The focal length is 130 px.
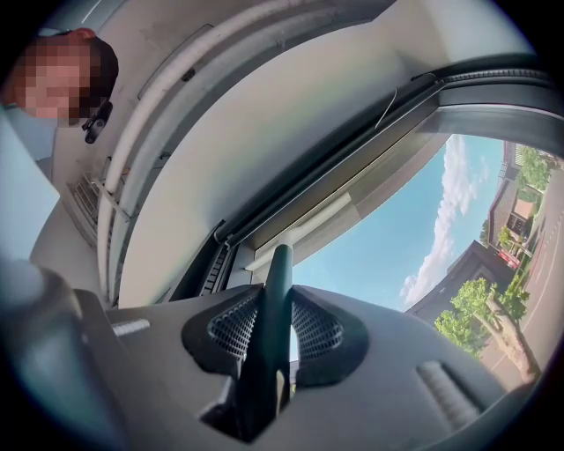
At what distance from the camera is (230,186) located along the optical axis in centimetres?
36.9

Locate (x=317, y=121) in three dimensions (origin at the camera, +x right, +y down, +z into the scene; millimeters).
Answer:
(104, -266, 298)

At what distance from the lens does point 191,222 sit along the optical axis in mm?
415

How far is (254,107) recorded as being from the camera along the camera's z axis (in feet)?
0.905

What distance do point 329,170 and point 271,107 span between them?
231mm

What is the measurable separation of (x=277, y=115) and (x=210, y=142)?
0.627 feet

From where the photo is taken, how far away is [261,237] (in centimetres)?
33.7

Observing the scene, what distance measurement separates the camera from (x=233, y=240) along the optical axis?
30.2cm

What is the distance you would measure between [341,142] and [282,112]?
0.592 feet

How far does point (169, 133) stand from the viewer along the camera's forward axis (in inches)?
13.80

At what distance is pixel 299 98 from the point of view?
268mm

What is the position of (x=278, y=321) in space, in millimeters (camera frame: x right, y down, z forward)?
(0, 74, 86)

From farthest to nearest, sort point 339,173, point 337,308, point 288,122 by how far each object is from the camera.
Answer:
1. point 288,122
2. point 339,173
3. point 337,308

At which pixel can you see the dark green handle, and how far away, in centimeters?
(276, 292), 10.4 centimeters

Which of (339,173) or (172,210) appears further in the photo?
(172,210)

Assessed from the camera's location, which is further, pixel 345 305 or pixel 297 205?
pixel 297 205

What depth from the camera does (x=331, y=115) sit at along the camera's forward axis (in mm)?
289

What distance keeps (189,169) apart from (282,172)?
272 mm
